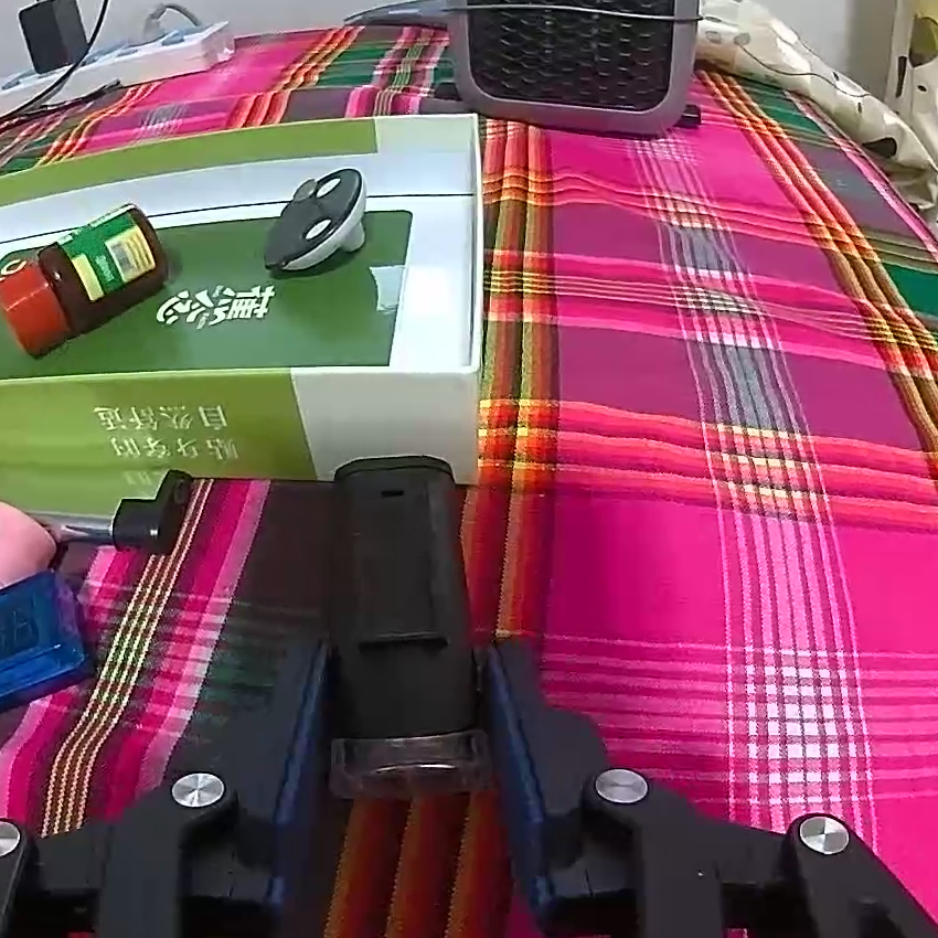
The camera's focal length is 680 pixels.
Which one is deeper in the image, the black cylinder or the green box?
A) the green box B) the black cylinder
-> A
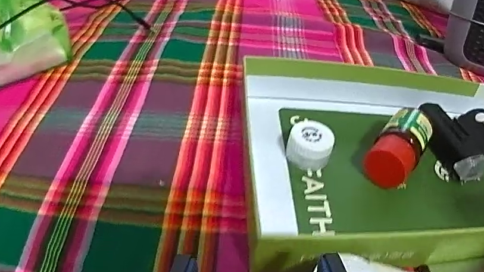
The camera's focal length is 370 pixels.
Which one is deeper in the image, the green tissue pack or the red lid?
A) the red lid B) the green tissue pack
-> B
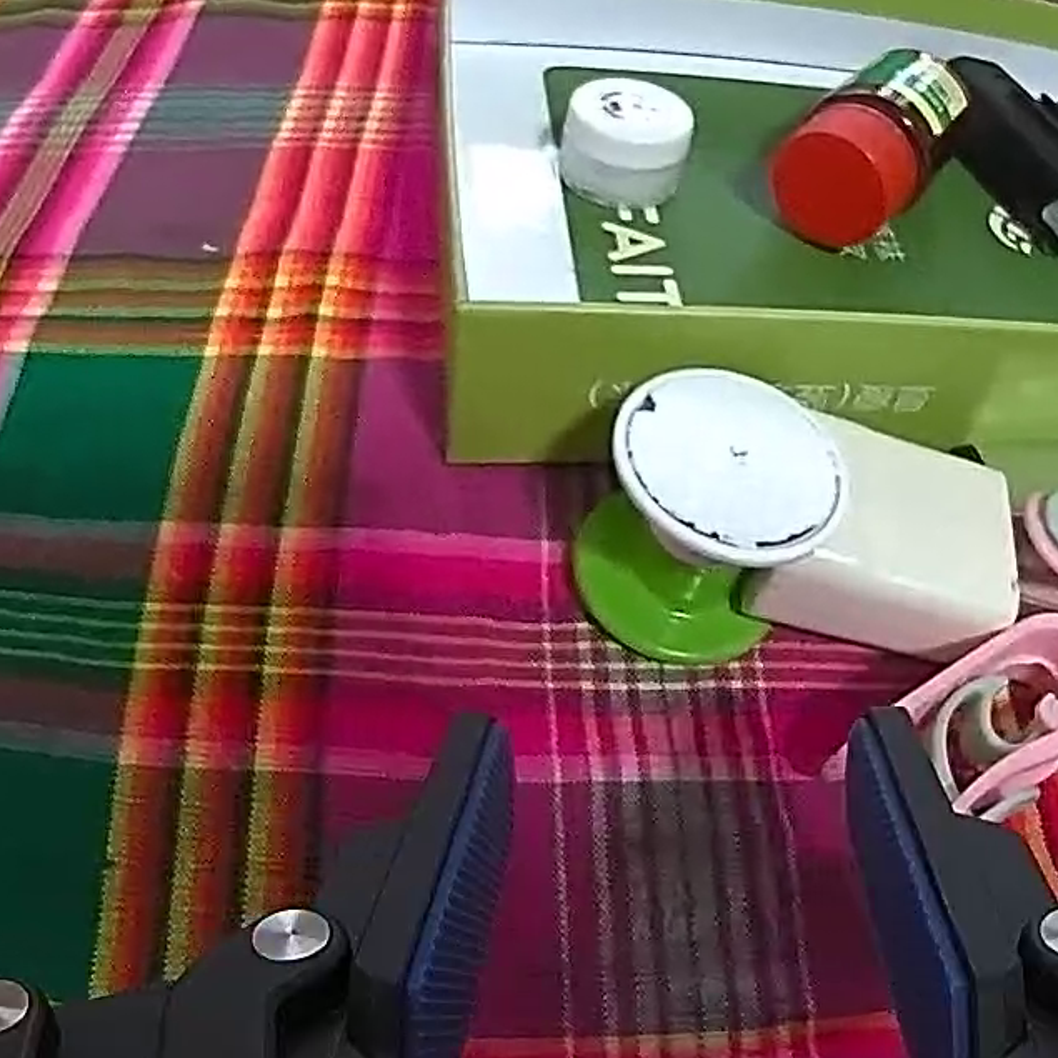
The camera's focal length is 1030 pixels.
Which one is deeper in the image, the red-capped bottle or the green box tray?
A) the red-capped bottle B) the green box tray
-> A
